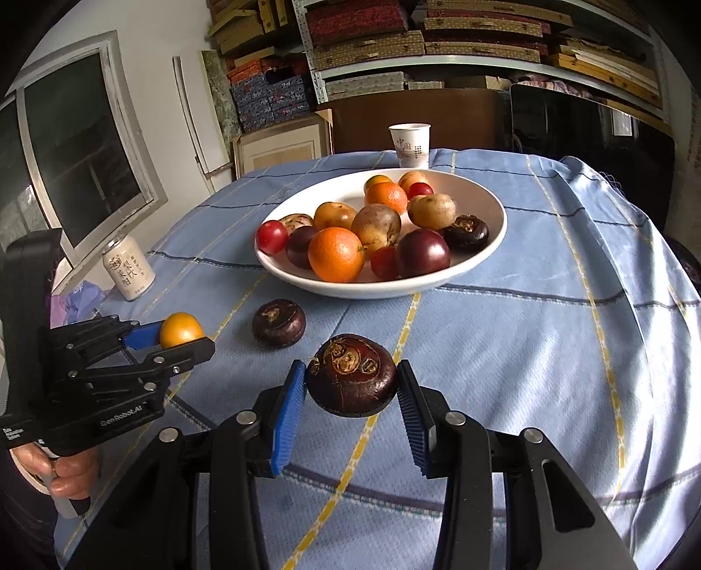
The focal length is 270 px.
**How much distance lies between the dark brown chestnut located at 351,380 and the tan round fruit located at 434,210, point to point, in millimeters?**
153 mm

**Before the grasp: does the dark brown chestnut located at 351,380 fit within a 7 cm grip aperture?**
Yes

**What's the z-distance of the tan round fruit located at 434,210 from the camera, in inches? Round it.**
8 in

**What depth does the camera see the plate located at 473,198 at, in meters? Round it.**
0.27 m

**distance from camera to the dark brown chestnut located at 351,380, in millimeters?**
105 mm

